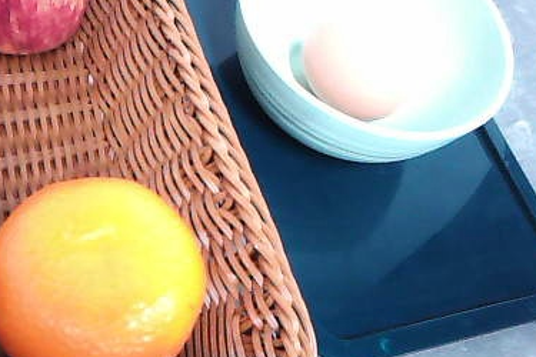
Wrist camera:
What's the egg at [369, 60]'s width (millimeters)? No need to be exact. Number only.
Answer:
70
